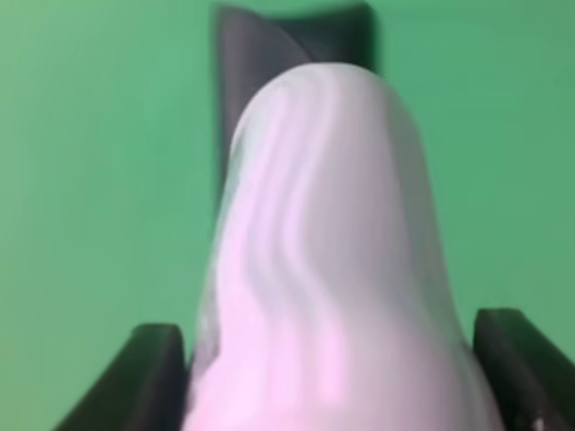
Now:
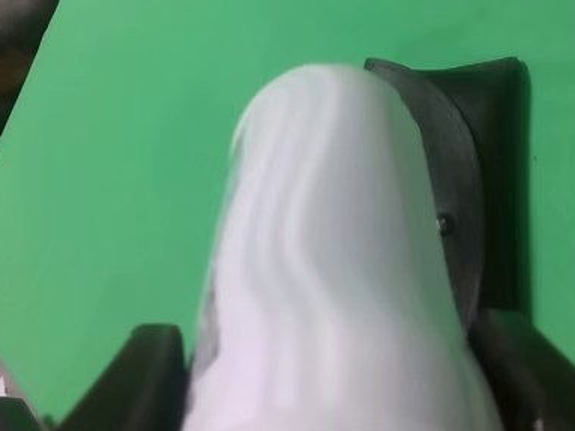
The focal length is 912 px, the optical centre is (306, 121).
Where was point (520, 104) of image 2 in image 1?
[369, 46]
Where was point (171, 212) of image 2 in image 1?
[26, 170]
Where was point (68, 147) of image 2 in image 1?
out of view
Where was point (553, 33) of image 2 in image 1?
out of view
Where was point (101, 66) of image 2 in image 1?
out of view
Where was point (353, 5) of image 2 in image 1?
out of view
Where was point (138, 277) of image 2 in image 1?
out of view
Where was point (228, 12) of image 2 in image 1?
out of view
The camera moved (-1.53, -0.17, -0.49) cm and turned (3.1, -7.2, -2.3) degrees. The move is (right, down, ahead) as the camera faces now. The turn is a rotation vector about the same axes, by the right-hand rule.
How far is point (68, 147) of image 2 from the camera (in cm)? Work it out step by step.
Match in image 1: out of view, so can't triangulate
Depth by eye: about 67.2 cm
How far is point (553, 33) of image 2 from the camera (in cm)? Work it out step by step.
Match in image 1: out of view, so can't triangulate
Depth by eye: about 41.0 cm
